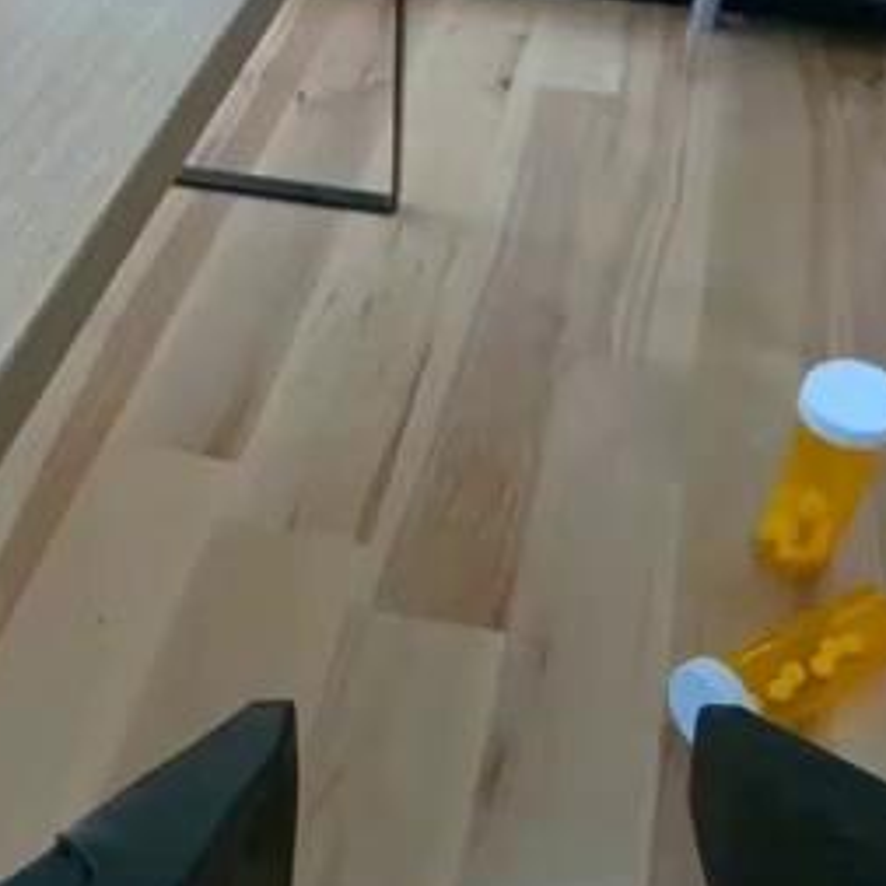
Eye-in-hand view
Which half of the photo, left or right, would you crop off to get rid of the orange bottle @ 852,400? Answer: Right.
If the camera pans right, will the orange bottle @ 852,400 drift toward the middle of the frame? Answer: Yes.
